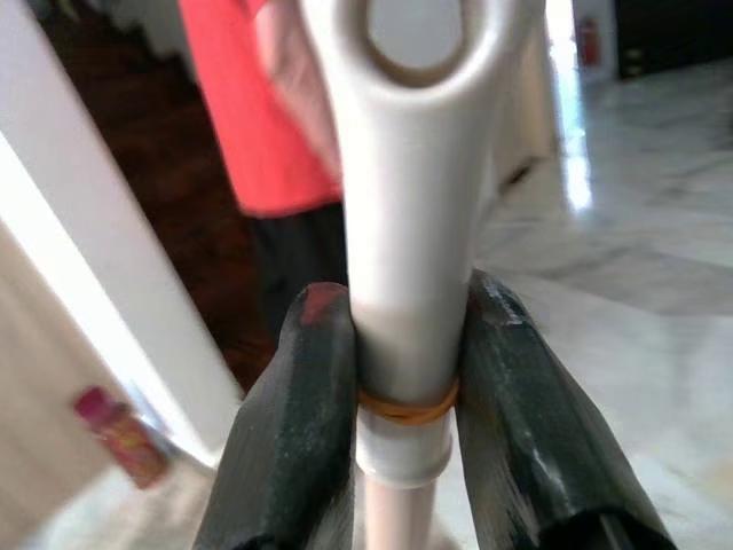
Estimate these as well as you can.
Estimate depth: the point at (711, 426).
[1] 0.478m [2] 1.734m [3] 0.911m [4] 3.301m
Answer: [3]
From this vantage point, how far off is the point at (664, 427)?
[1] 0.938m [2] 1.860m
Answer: [1]
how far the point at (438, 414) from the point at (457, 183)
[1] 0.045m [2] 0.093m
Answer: [1]
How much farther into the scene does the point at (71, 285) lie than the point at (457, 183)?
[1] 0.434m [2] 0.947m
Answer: [2]
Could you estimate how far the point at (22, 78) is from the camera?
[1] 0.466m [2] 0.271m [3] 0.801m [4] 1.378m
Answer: [3]
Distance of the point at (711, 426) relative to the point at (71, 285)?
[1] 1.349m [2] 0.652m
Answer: [1]
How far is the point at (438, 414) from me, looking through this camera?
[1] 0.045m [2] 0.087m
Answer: [2]
